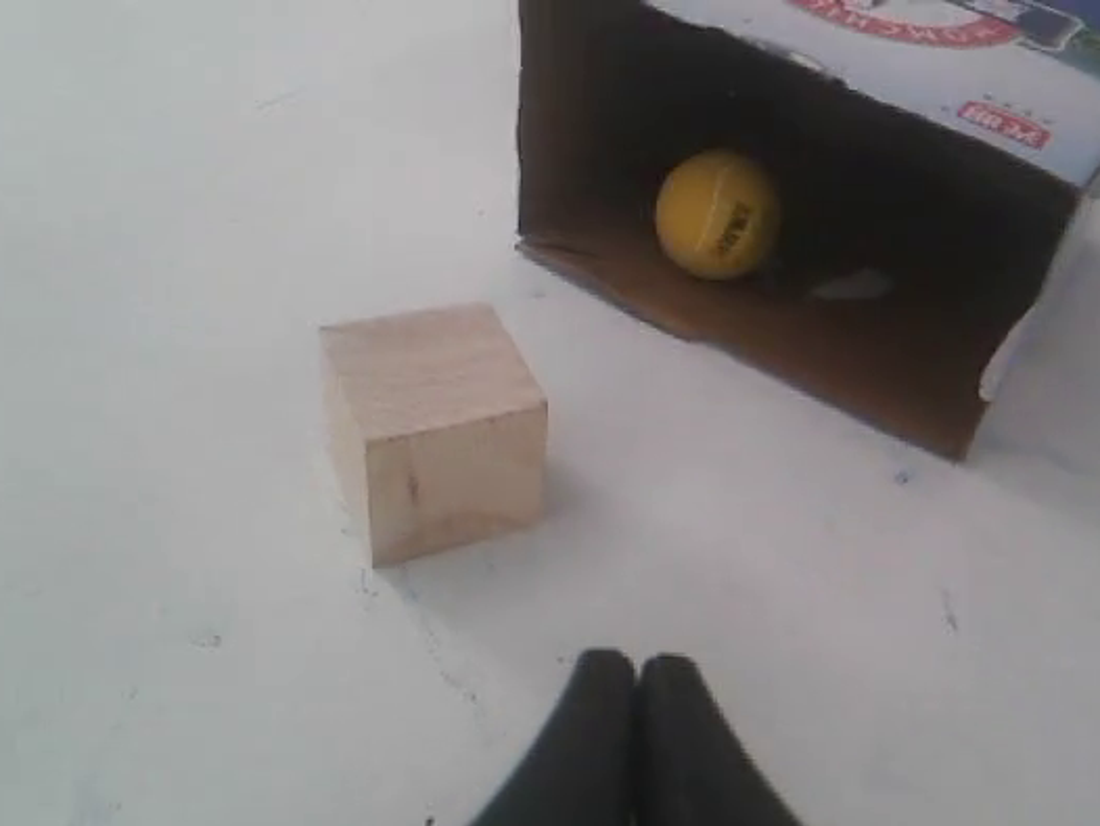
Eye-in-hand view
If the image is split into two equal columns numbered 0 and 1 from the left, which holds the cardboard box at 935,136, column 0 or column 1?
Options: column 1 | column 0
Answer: column 1
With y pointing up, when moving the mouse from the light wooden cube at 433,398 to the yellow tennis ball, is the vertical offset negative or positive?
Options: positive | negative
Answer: positive
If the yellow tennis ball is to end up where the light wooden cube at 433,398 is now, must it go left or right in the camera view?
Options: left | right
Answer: left
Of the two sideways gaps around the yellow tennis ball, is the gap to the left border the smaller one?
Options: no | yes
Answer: no
